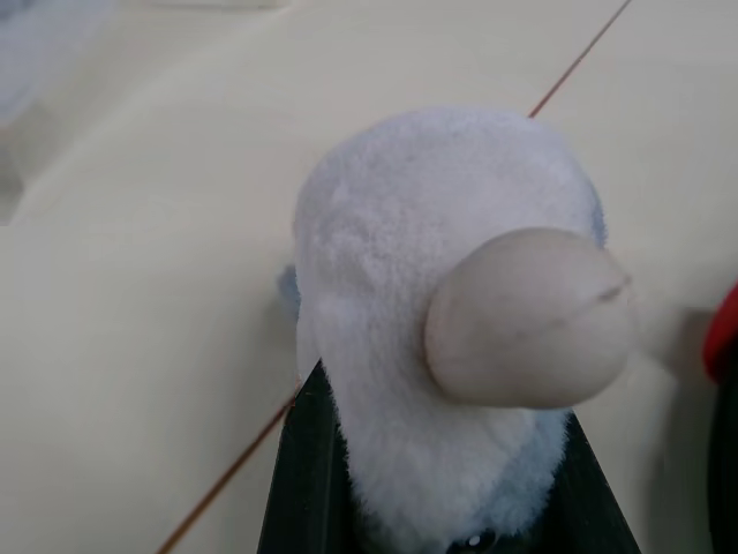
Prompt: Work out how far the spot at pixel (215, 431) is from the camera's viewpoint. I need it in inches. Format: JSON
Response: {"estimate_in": 4.7}

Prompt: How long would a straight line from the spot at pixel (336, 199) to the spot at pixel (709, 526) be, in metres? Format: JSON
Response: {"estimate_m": 0.098}

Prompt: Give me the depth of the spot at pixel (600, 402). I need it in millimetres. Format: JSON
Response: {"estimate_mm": 108}

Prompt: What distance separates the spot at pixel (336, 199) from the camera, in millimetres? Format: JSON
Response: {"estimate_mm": 75}

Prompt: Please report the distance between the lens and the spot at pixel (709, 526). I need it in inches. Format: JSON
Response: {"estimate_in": 3.5}

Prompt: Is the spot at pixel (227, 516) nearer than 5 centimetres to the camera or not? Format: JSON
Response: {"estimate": false}

